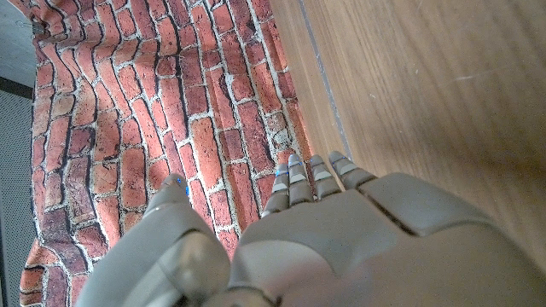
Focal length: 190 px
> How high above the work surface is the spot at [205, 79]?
9.7 inches
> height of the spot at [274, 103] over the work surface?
2.7 inches
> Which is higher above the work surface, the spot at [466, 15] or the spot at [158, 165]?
The spot at [158, 165]
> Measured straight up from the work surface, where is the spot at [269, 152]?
4.5 inches
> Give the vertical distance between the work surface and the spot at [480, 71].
0.0 inches
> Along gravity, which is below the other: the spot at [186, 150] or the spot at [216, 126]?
The spot at [216, 126]
